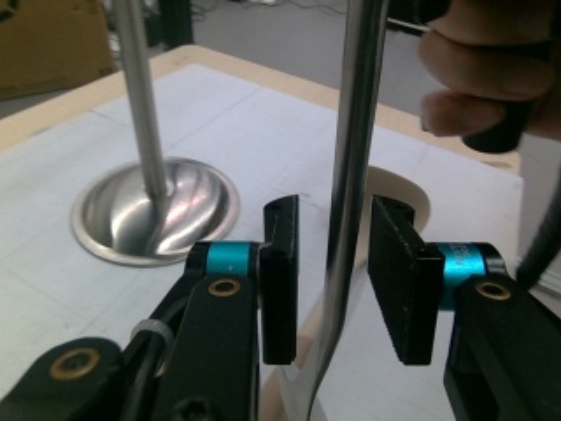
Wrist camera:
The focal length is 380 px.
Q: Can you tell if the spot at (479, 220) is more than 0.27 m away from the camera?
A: yep
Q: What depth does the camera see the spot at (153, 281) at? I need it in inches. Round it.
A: Looks like 12 in.
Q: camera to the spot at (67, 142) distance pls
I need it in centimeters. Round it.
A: I'd estimate 42 cm.
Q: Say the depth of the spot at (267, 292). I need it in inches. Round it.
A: About 3 in from the camera.
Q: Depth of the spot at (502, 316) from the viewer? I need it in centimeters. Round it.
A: That's 6 cm.
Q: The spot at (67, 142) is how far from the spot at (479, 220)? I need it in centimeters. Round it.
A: Around 46 cm.
